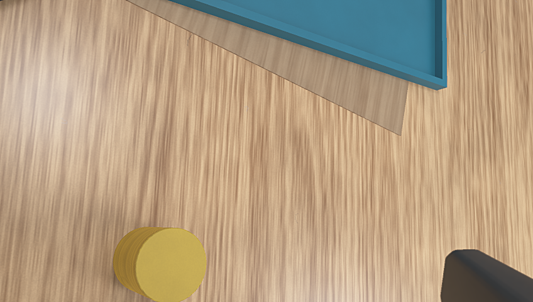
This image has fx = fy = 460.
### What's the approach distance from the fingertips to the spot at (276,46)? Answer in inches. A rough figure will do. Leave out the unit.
9

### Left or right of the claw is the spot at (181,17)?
left

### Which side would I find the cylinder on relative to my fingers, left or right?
left

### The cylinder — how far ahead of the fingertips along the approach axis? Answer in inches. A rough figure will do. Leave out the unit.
4

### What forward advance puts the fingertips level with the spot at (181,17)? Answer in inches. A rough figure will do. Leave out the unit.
8

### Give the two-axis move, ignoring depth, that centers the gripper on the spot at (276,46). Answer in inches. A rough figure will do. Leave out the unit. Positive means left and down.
-1, -1

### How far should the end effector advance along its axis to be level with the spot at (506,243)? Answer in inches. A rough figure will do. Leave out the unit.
11

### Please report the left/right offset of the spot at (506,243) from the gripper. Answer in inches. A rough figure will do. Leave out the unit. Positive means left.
-9

